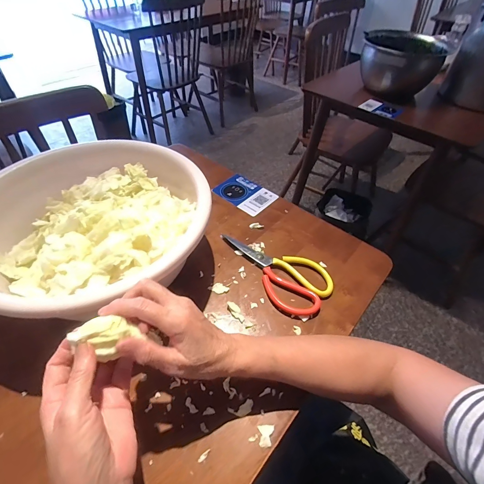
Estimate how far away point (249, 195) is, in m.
0.62
